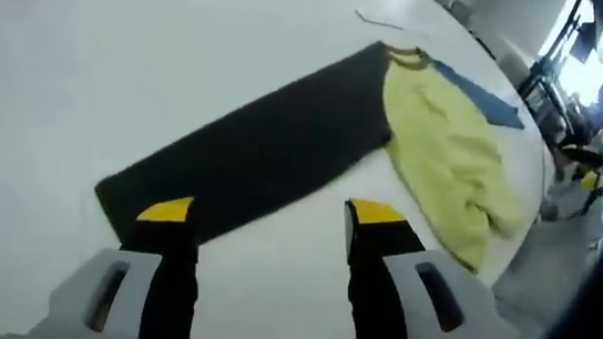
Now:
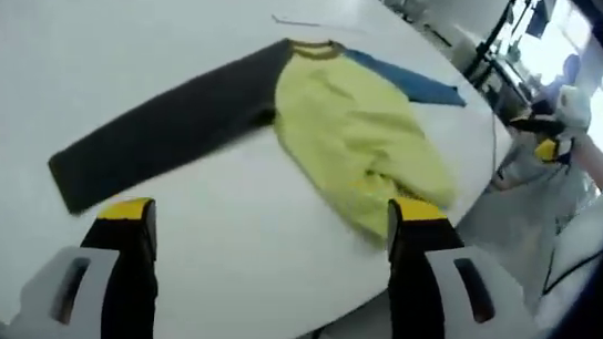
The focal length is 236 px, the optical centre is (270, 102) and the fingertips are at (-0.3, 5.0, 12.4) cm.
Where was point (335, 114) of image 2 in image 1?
[437, 137]
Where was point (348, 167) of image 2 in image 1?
[452, 197]
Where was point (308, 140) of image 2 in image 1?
[418, 165]
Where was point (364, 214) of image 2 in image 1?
[464, 247]
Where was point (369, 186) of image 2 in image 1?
[469, 219]
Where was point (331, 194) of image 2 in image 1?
[439, 227]
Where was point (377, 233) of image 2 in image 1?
[472, 266]
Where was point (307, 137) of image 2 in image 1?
[417, 162]
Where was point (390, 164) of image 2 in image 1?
[485, 195]
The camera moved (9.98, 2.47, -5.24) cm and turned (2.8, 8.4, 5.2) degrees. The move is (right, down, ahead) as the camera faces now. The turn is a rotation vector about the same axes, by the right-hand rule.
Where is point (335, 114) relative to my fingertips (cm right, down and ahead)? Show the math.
Same point in image 1: (437, 137)
Lens distortion: too large to triangulate
Depth by eye ≈ 34.4 cm
Right of the camera ≈ 9.8 cm
Down from the camera ≈ 1.8 cm
From the fingertips = (right, down, depth) - fingertips = (9.8, 1.8, 34.4) - (-0.3, 5.0, 12.4) = (10.1, -3.2, 22.0) cm
Is that point where the fingertips would close? no
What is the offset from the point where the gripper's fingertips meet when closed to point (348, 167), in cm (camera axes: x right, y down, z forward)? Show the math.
Same point in image 1: (452, 197)
Lens distortion: too large to triangulate
Depth by eye ≈ 26.9 cm
Right of the camera ≈ 9.6 cm
Down from the camera ≈ 8.0 cm
From the fingertips = (right, down, depth) - fingertips = (9.6, 8.0, 26.9) - (-0.3, 5.0, 12.4) = (9.9, 3.0, 14.5) cm
Is that point where the fingertips would close? no
